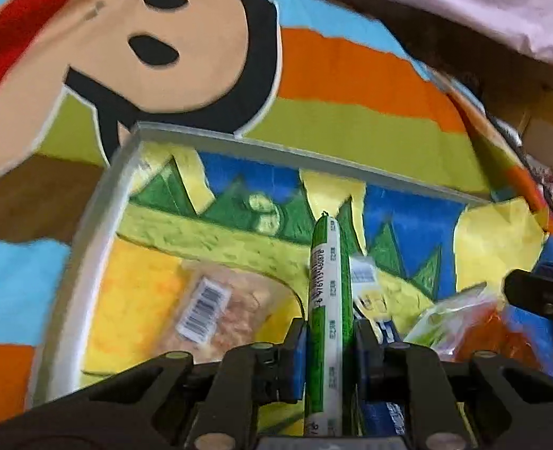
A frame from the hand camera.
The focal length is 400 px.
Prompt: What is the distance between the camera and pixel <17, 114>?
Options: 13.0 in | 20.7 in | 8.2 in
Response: 8.2 in

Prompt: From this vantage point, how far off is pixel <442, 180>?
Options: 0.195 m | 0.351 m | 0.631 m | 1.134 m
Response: 0.351 m

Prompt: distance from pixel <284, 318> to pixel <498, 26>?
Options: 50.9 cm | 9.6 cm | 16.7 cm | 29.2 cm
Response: 50.9 cm

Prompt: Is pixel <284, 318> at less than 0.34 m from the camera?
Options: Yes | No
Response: Yes

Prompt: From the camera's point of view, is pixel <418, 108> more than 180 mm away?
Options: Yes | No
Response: Yes

